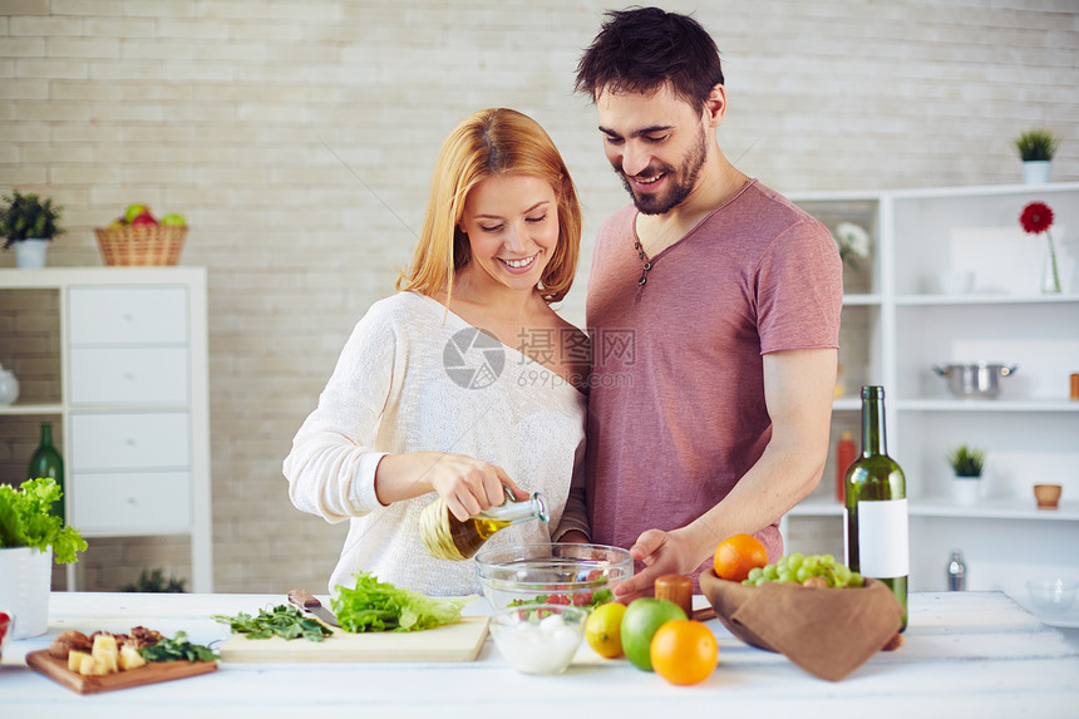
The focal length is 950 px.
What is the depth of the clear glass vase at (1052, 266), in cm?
385.7
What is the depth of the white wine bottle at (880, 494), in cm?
128.8
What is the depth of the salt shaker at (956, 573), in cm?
378.9
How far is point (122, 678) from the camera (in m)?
1.217
